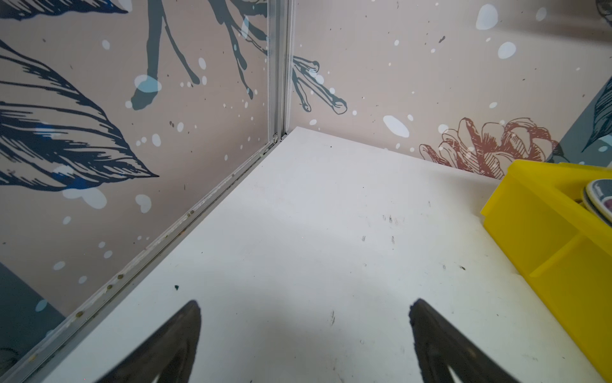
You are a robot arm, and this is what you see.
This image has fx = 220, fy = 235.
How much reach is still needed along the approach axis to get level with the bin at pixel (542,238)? ~12.3 cm
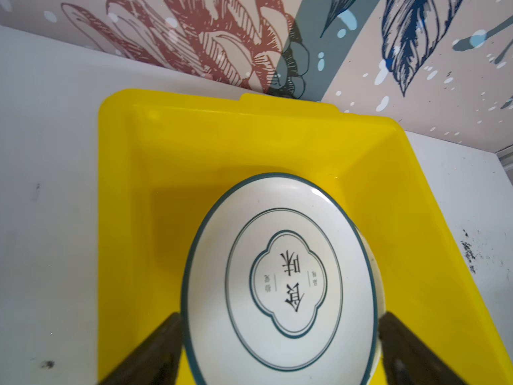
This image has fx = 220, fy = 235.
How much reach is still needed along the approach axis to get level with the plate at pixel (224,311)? ~4.3 cm
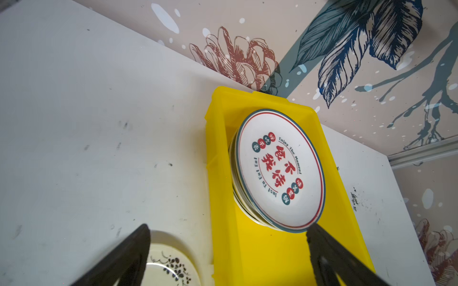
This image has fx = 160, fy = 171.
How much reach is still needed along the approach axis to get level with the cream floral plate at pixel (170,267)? ~6.3 cm
